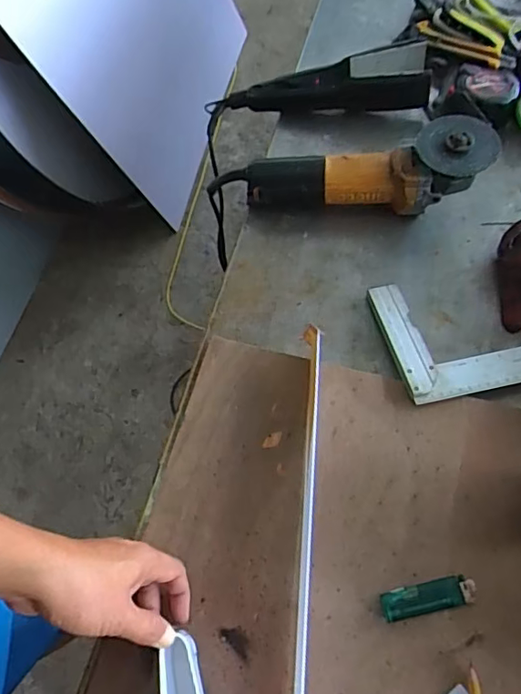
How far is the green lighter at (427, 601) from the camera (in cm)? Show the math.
Opposite edges: (379, 608), (475, 587)
Real span parallel to the image plane ≈ 8.5 cm
Span in pixels = √((475 - 379)² + (608 - 587)²) = 98 px
Focal length ≈ 540 px
Distance = focal length · real span / span in pixels = 540 · 8.5 / 98 = 46.8 cm
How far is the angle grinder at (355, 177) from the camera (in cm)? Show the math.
Opposite edges: (210, 202), (497, 135)
Real span parallel to the image plane ≈ 36.0 cm
Span in pixels = √((497 - 210)² + (202 - 135)²) = 295 px
Distance = focal length · real span / span in pixels = 540 · 36.0 / 295 = 65.9 cm
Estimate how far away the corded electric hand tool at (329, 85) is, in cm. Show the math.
Opposite edges: (225, 99), (431, 79)
Real span parallel to the image plane ≈ 27.9 cm
Span in pixels = √((431 - 225)² + (99 - 79)²) = 207 px
Distance = focal length · real span / span in pixels = 540 · 27.9 / 207 = 72.8 cm
